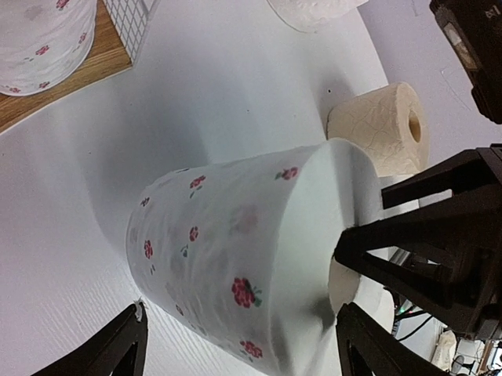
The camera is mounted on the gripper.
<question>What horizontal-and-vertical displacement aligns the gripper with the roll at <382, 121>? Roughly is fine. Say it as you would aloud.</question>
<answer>right sixteen centimetres; up four centimetres</answer>
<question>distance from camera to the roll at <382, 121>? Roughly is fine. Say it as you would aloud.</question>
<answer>twenty-seven centimetres</answer>
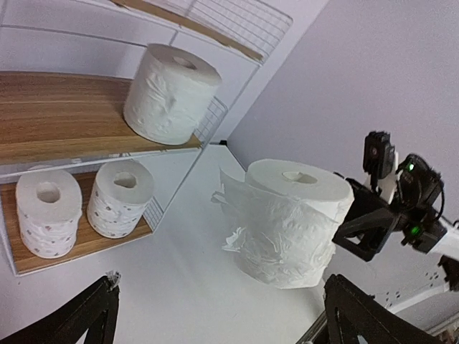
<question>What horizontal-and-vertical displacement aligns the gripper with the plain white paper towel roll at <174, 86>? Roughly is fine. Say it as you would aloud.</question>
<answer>left six centimetres; up six centimetres</answer>
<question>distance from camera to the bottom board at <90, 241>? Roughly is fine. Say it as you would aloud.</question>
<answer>thirty-nine centimetres</answer>
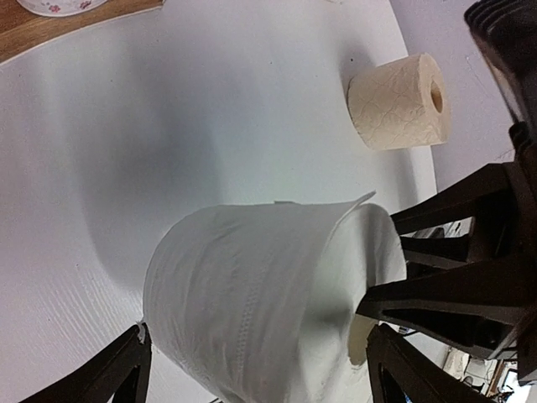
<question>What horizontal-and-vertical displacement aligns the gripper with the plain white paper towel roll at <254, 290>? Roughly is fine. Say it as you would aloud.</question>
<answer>left zero centimetres; up two centimetres</answer>
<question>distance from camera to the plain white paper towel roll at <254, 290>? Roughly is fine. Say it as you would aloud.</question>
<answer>nine centimetres</answer>
